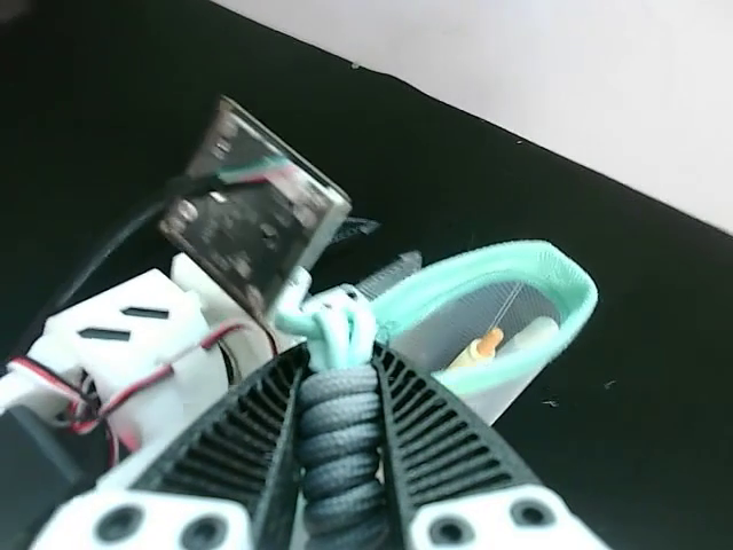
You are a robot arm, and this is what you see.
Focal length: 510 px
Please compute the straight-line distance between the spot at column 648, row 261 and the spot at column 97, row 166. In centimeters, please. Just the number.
49.5
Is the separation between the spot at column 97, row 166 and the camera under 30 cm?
no
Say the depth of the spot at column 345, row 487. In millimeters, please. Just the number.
108
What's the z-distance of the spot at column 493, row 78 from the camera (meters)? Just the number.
0.481
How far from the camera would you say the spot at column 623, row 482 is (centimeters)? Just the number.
34.8
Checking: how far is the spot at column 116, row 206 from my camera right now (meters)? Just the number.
0.452
